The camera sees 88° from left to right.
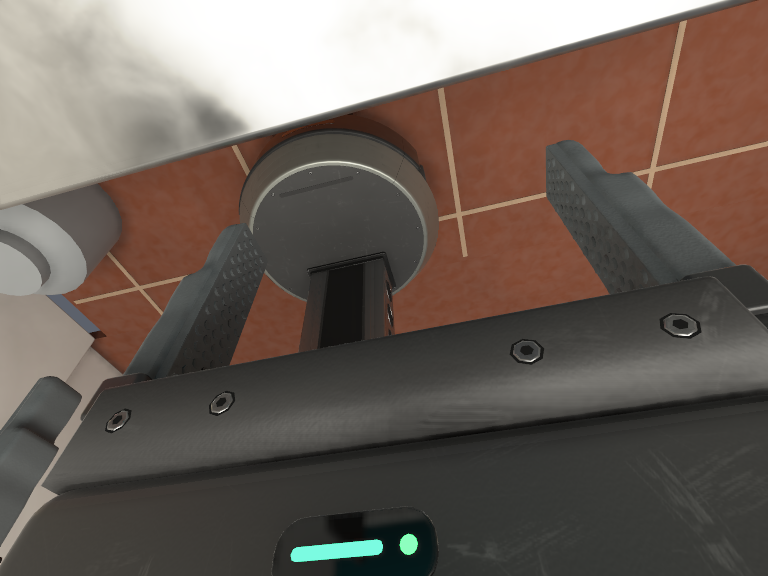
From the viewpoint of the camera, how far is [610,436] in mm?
46

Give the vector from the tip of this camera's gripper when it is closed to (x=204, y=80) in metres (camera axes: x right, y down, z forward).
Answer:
(-0.119, -0.104, 0.107)

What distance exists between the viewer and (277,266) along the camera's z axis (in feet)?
3.681

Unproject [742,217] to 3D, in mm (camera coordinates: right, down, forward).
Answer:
(1223, -241, 1359)

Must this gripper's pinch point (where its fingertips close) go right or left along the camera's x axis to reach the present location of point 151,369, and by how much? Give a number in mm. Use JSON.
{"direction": "left", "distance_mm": 61}

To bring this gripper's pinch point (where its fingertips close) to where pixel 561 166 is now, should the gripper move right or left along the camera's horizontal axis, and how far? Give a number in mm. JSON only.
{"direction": "right", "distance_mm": 51}

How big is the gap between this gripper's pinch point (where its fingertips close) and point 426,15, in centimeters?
16.0

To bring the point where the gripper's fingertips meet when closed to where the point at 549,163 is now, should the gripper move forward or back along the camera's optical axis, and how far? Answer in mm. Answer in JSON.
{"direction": "back", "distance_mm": 18}

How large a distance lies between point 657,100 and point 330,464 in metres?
1.401

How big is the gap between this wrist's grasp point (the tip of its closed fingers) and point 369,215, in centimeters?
88.6

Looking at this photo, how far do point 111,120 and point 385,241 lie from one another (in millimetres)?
827

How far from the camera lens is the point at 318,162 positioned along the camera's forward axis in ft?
3.039

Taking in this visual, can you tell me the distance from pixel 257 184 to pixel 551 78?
816 mm

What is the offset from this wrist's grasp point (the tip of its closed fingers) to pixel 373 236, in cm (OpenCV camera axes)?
(-3.1, -10.8, 91.4)

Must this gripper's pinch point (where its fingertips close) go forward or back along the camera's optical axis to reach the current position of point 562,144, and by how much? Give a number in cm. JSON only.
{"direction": "back", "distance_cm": 2.0}

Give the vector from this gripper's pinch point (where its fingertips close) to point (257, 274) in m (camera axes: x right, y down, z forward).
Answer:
(-0.052, 0.024, 0.002)

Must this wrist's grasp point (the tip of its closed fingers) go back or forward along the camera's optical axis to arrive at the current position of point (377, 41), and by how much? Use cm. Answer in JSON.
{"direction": "forward", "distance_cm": 9.5}

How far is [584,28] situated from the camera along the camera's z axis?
24.4 centimetres

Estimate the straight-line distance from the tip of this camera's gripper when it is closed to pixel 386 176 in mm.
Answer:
838

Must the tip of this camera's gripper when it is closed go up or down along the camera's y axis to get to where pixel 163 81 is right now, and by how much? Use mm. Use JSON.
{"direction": "up", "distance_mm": 103}
